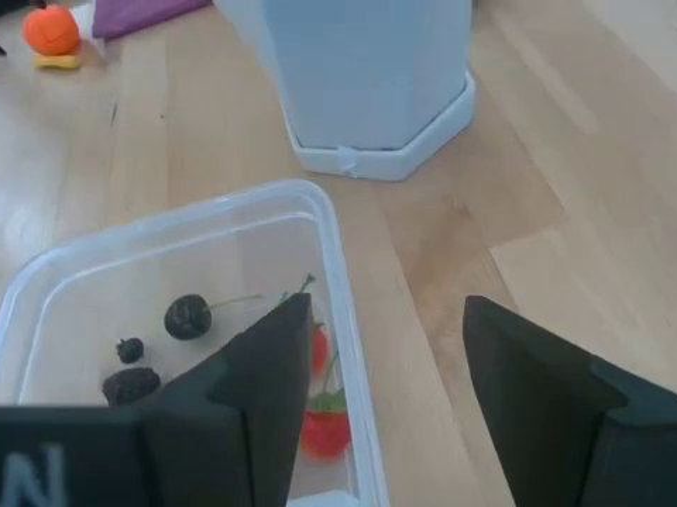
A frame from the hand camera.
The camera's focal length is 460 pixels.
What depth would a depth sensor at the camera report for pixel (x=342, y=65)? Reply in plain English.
I'd estimate 8.6 inches.
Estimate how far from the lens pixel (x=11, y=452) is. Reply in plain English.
About 1.5 inches from the camera.
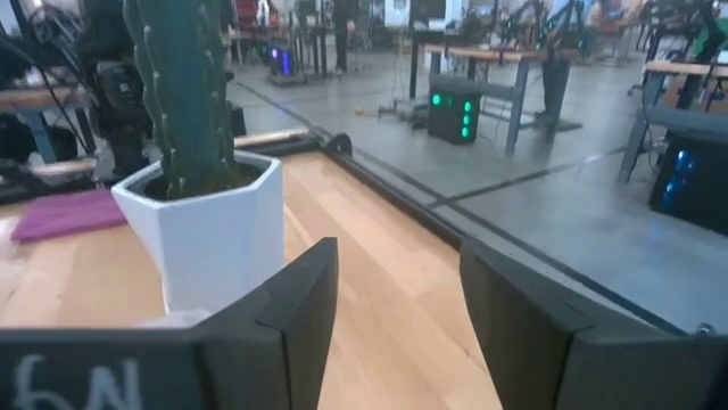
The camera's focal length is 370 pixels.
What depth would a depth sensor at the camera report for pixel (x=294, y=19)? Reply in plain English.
I'd estimate 182.4 inches.
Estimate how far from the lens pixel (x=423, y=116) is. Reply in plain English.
About 142.7 inches from the camera.
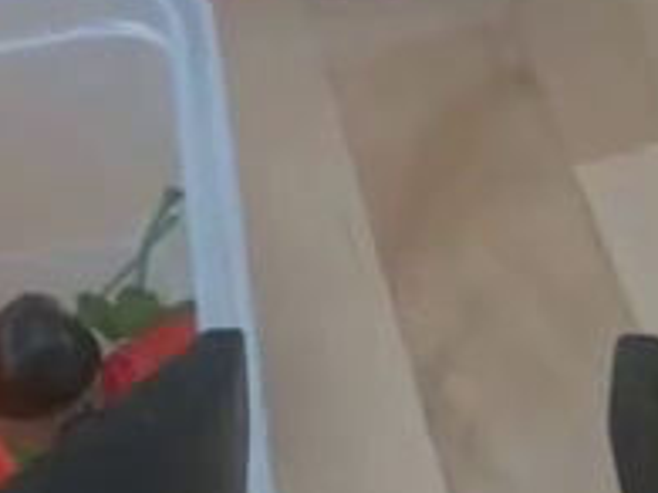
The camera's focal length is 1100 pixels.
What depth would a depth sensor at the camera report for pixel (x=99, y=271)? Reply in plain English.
I'd estimate 9.7 inches.
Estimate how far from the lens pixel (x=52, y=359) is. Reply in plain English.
About 8.4 inches from the camera.
